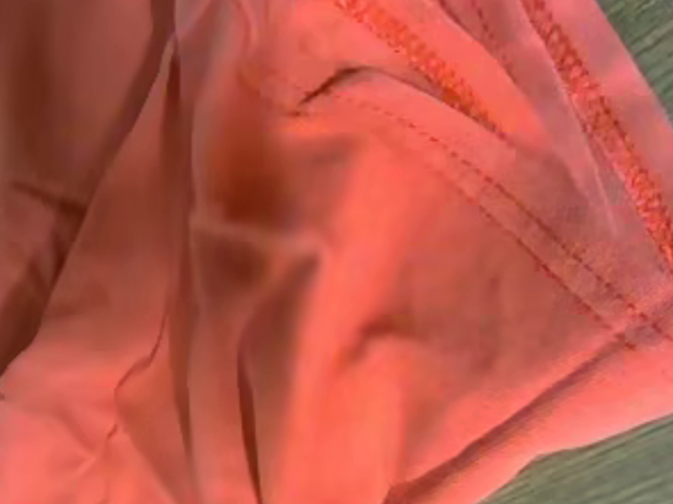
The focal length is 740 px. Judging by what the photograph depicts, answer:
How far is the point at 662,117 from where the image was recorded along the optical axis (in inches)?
6.62

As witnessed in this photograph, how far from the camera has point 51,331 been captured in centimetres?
19.8

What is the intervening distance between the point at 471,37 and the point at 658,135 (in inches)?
1.81

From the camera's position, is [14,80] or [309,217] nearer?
[309,217]

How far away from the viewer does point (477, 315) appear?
168 mm

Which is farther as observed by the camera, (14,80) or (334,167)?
(14,80)

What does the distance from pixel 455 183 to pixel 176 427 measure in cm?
10.7

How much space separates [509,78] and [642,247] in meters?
0.045

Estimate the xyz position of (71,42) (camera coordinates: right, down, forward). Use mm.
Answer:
(-74, -59, 202)

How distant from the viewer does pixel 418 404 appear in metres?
0.173

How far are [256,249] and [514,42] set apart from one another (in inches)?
2.85

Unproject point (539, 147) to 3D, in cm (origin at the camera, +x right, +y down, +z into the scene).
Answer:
(4.3, -2.3, 16.8)

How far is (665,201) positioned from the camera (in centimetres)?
17.1

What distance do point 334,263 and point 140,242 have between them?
2.38 inches

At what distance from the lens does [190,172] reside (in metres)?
0.169

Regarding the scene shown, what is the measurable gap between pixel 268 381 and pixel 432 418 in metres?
0.039

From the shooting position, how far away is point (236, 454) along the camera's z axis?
0.185m

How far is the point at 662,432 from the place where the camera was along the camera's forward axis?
0.185 meters

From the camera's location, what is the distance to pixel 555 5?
16.8 cm

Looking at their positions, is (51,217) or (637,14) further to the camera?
(51,217)

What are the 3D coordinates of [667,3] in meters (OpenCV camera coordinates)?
(0.068, -0.052, 0.164)
